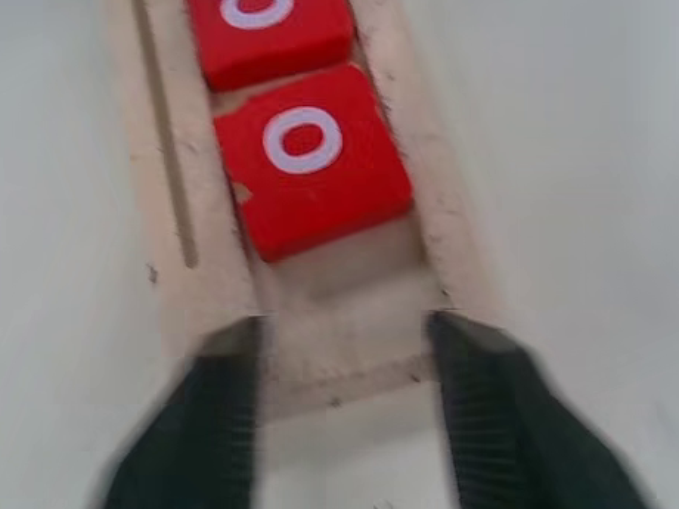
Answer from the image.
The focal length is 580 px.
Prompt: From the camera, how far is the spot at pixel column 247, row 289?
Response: Roughly 10.7 cm

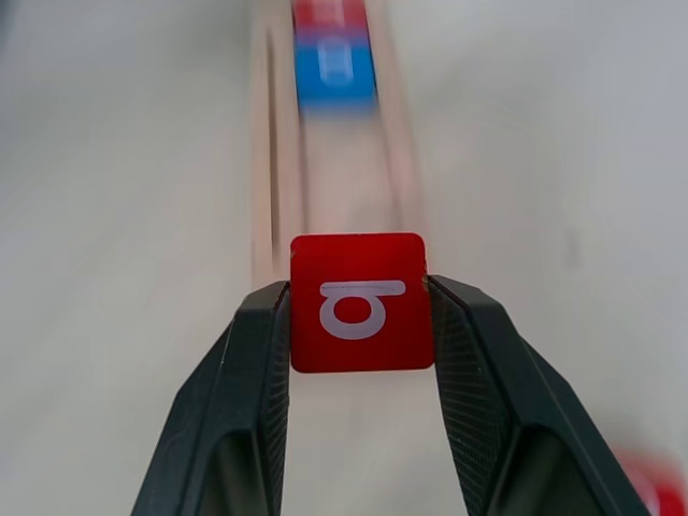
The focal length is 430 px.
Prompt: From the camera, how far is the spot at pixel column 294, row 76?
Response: Roughly 17.0 cm

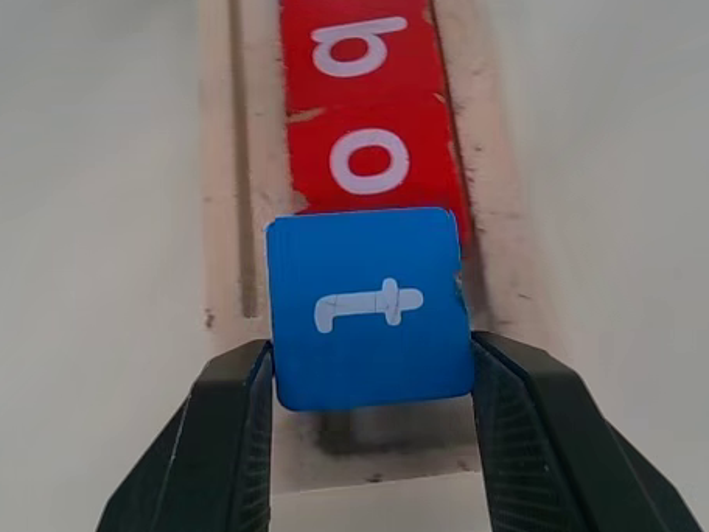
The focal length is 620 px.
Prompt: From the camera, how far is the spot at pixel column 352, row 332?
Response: Roughly 9.4 cm

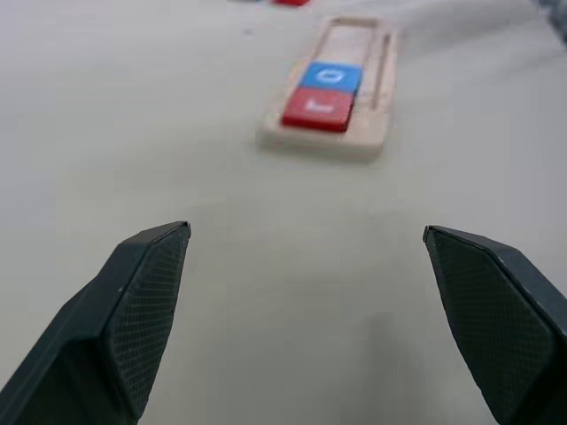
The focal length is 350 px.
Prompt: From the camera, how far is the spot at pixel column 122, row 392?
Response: Roughly 6.3 cm

